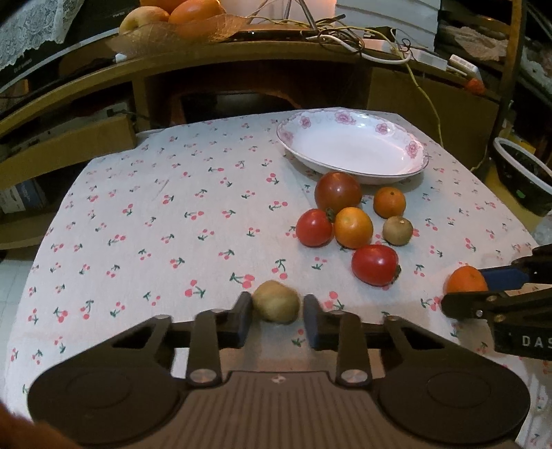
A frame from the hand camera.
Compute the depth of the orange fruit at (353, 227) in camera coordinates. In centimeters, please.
It's about 18.9 centimeters away.
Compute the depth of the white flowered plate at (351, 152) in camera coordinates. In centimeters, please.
It's about 30.3 centimeters away.
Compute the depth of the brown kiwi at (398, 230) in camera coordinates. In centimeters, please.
It's about 19.6 centimeters away.
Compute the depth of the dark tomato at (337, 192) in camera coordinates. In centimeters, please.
It's about 20.8 centimeters away.
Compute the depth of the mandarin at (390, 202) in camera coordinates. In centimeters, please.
It's about 21.7 centimeters away.
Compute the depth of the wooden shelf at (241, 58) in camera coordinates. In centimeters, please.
It's about 32.5 centimeters away.
